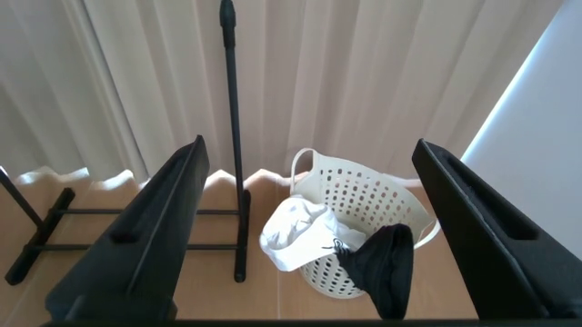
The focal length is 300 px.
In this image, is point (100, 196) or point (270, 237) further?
point (100, 196)

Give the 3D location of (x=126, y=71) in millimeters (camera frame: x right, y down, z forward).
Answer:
(-540, -310, 972)

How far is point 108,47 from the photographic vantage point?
90.1 centimetres

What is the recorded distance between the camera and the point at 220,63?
1.00m

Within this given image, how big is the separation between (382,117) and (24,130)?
1.42m

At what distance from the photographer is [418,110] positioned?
1150 mm

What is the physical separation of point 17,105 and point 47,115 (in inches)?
3.49

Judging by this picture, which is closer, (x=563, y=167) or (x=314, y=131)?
(x=563, y=167)

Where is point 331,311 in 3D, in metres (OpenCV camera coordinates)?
(0.143, 0.497, 0.990)

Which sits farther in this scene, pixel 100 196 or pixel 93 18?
pixel 100 196

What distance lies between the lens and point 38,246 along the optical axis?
106.0 cm

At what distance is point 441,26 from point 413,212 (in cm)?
59.4

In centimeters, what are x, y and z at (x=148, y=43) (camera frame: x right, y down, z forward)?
(-45.8, -39.6, 95.2)

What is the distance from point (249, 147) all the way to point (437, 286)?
0.91 m

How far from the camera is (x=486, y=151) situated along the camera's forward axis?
3.935ft

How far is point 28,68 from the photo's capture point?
3.229ft

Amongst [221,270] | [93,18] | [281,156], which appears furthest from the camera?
[281,156]

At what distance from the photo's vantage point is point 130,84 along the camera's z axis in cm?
100.5

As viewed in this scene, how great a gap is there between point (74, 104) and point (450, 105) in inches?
55.49

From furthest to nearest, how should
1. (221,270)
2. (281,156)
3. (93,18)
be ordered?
(281,156) → (221,270) → (93,18)

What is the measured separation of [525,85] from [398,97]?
1.386 ft

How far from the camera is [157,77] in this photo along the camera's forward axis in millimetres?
1039

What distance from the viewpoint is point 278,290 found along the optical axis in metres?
1.03
